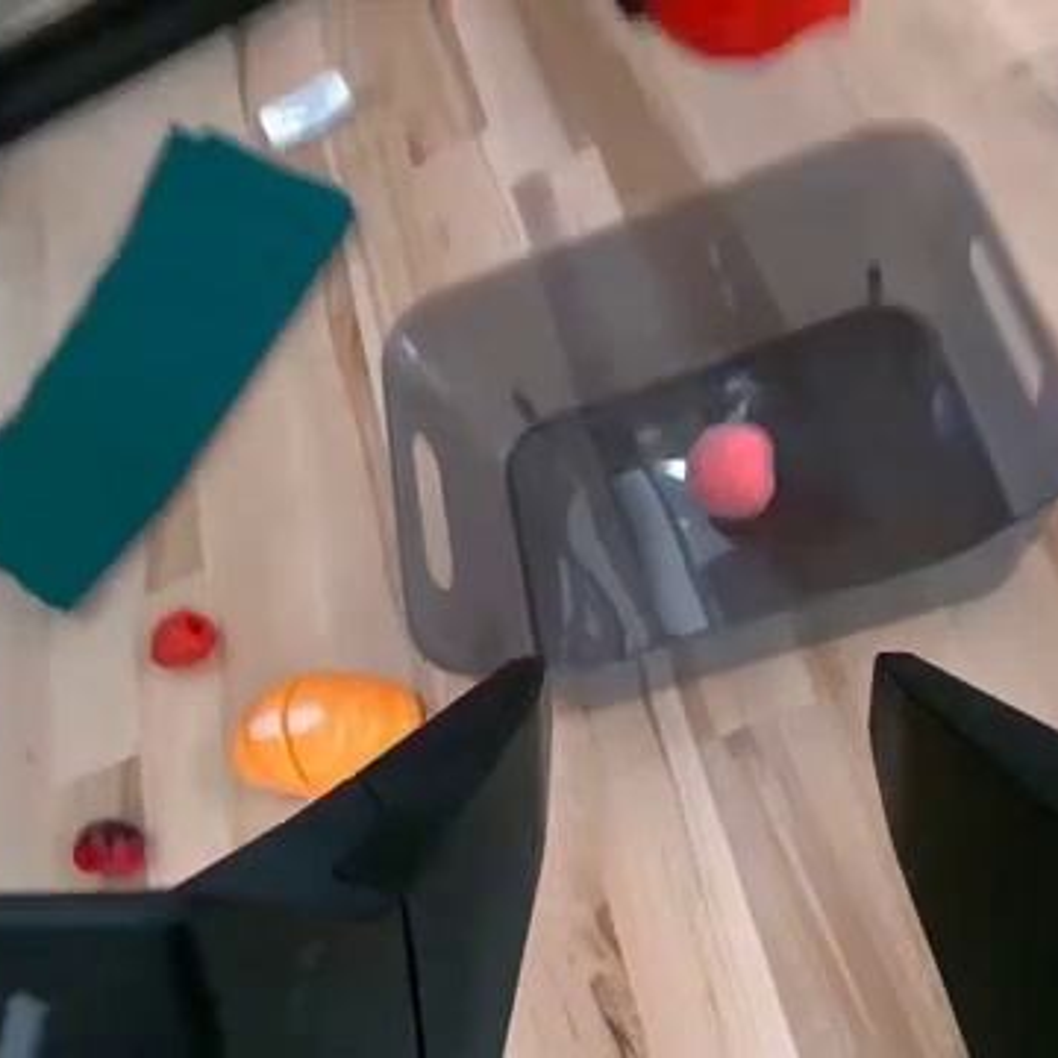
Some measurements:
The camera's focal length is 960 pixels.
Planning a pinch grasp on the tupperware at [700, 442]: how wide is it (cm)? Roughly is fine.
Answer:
roughly 20 centimeters
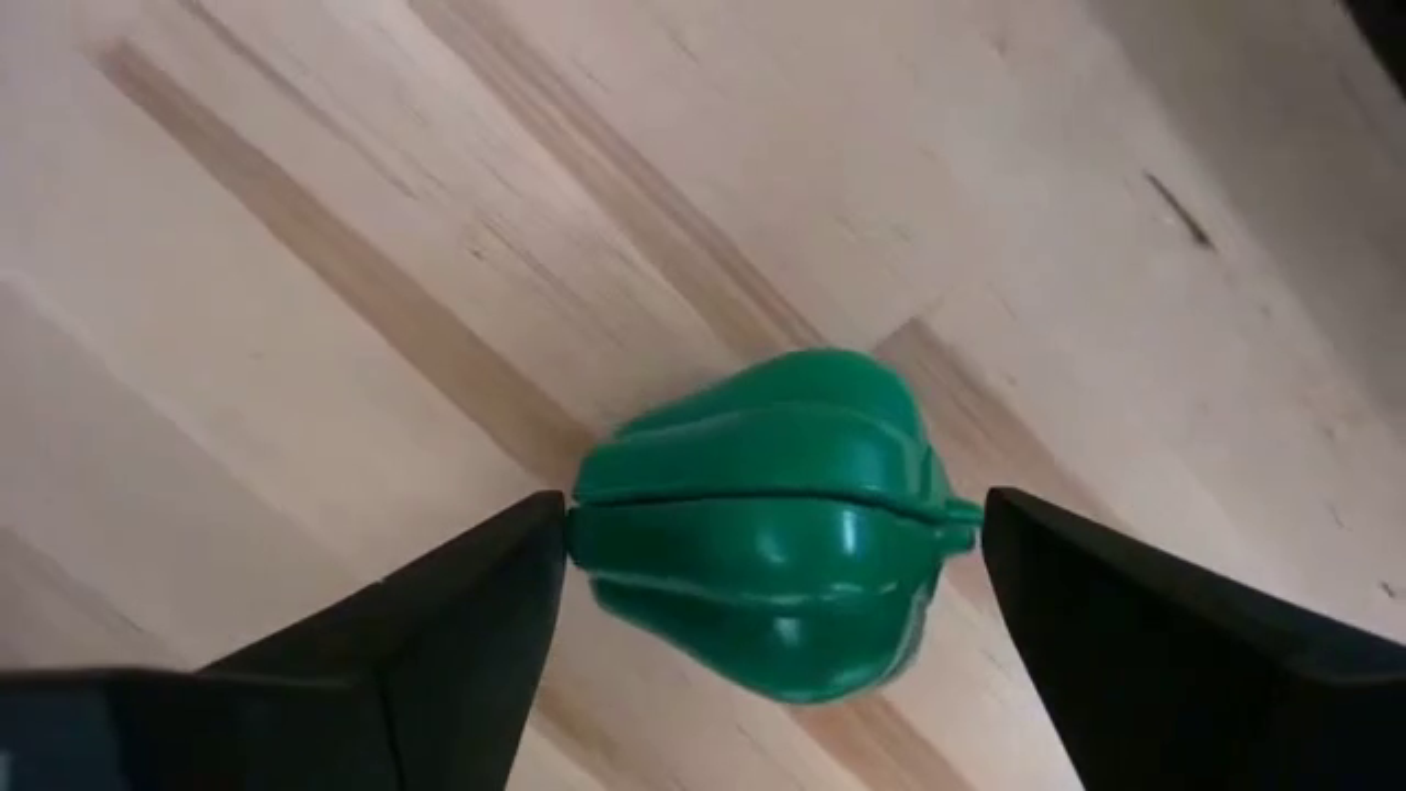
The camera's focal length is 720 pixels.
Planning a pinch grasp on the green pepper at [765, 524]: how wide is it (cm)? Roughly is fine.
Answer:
roughly 5 centimeters
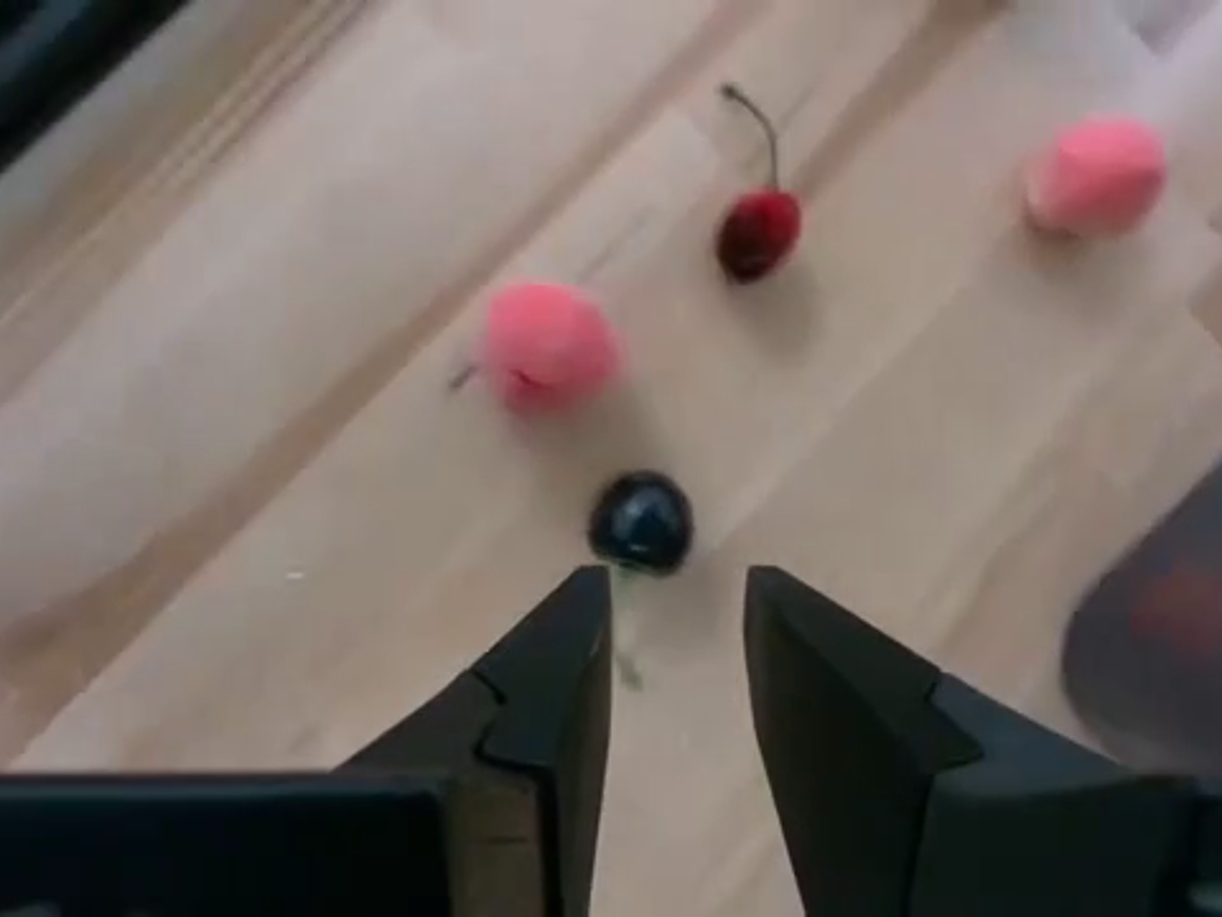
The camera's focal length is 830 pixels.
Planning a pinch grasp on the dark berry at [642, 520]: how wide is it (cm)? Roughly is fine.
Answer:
roughly 2 centimeters
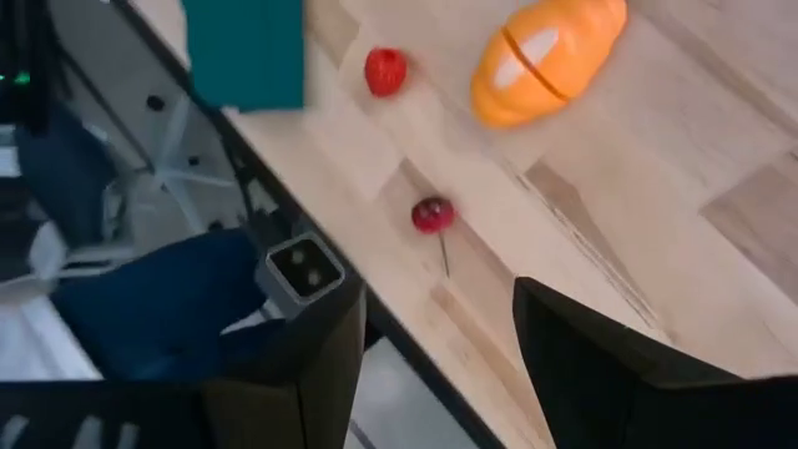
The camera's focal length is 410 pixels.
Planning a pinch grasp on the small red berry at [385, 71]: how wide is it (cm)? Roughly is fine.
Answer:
roughly 2 centimeters
